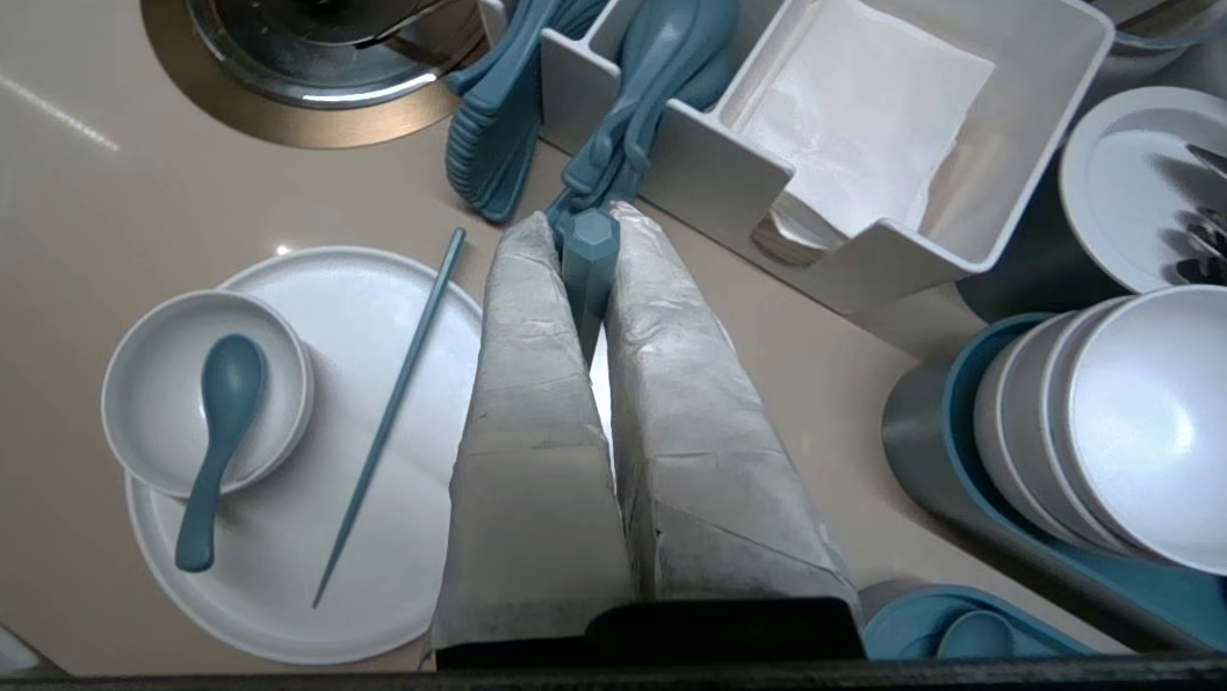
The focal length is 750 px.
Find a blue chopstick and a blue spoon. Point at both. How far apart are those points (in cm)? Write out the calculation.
Blue chopstick: pixel (459, 236), depth ≈ 47.7 cm
Blue spoon: pixel (237, 364), depth ≈ 45.1 cm
Difference in the image plane ≈ 15.3 cm
Depth difference = 47.7 - 45.1 = 2.6 cm
Straight-line distance = √(difference in the image plane² + depth difference²) = √(15.3² + 2.6²) = 15.5 cm
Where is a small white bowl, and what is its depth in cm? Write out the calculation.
Position in the image: (1160, 437)
Edges: (1160, 290), (1160, 555)
Apparent span = 555 - 290 = 265 px
Actual span ≈ 10.6 cm
Depth = focal length × actual span / apparent span = 750 × 10.6 / 265 = 30.0 cm
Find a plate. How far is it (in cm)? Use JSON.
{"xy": [351, 292], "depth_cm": 48.3}
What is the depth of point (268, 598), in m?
0.441
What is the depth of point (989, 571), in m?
0.437
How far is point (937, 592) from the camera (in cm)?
39.6
